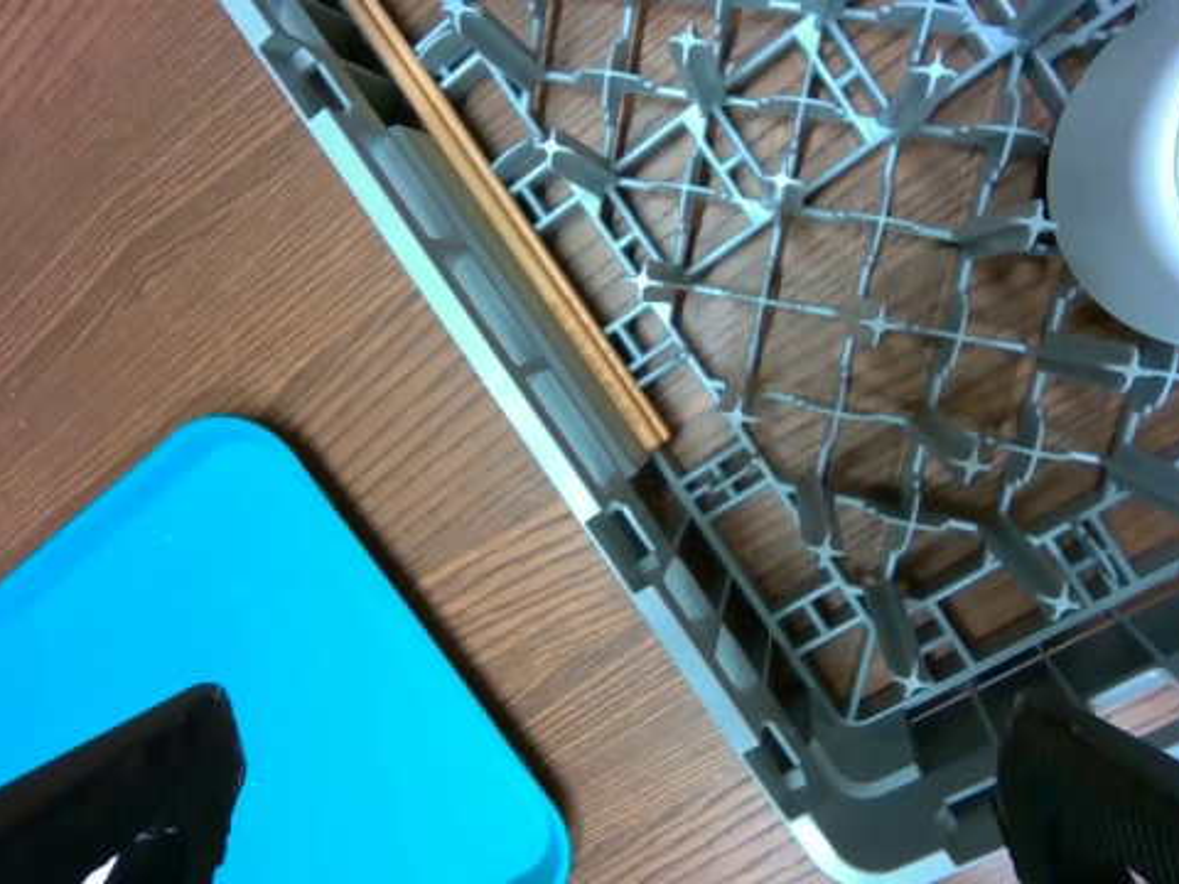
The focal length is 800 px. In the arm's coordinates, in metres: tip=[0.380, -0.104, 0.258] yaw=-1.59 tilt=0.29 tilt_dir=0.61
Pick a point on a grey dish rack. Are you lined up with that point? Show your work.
Grey dish rack: pixel (1155, 617)
Spot straight below the gripper: (724, 406)
Error right in the picture: about 0.169 m
Error up in the picture: about -0.073 m
Picture right, in the arm's axes = (cos(yaw), sin(yaw)) = (cos(-1.59), sin(-1.59)) = (-0.019, -1.000)
Picture up, in the arm's axes = (-sin(yaw), cos(yaw)) = (1.000, -0.019)
Move = error right * picture right + error up * picture up = 0.169 * (-0.019, -1.000) + (-0.073) * (1.000, -0.019) = (-0.076, -0.168) m
New position = tip + move = (0.380, -0.104) + (-0.076, -0.168) = (0.304, -0.272) m
Distance to move = sqrt((-0.076)^2 + (-0.168)^2) = 0.184 m
Lined up (within 0.02 m)? 0.184 >= 0.02, so no
